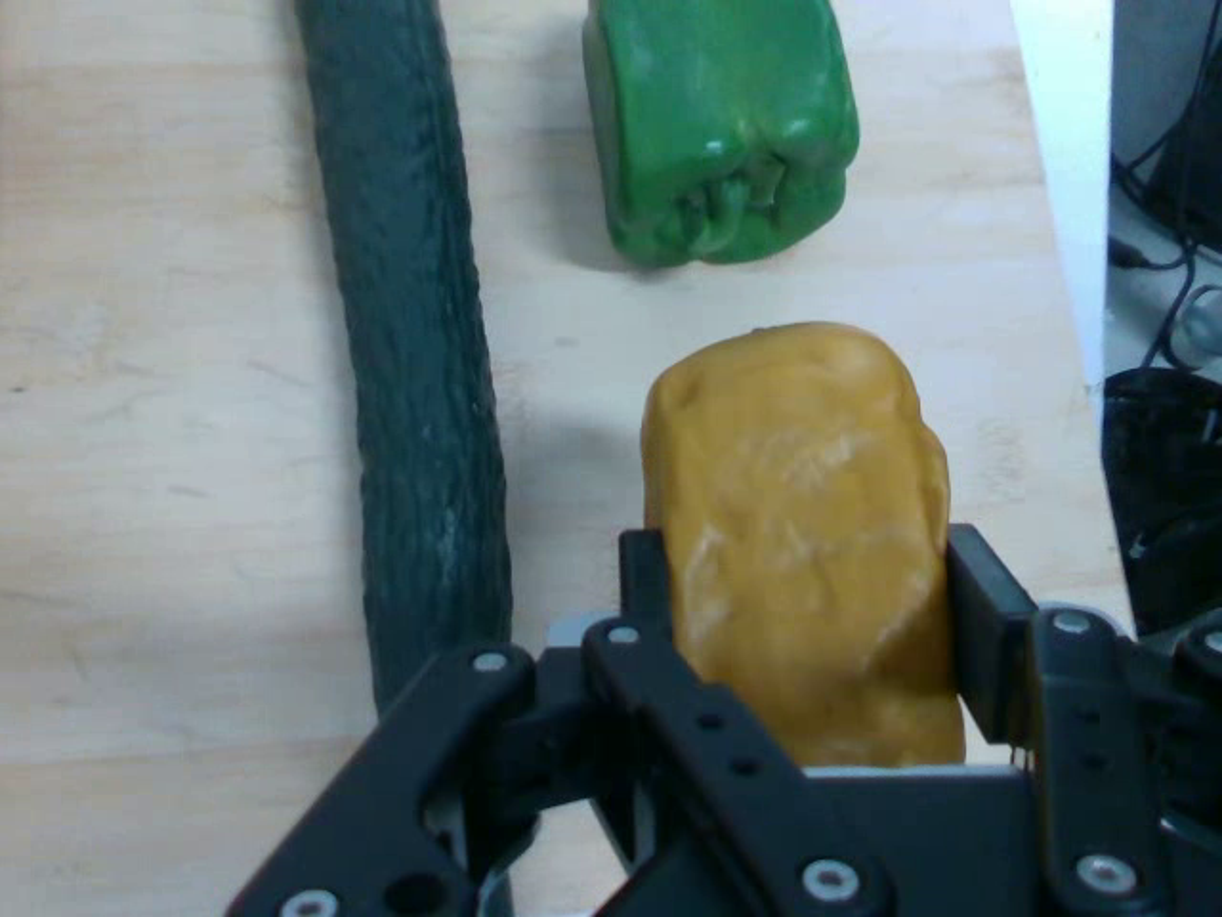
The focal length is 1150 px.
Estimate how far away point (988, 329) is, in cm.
33.8
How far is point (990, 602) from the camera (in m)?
0.16
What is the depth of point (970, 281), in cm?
34.2
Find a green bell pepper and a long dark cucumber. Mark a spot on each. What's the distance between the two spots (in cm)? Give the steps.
Green bell pepper: at (722, 109), depth ≈ 28.7 cm
Long dark cucumber: at (375, 52), depth ≈ 30.7 cm
Gap in the image plane ≈ 9.2 cm
Depth gap = 30.7 - 28.7 = 2.0 cm
Total distance = √(gap in the image plane² + depth gap²) = √(9.2² + 2.0²) = 9.4 cm
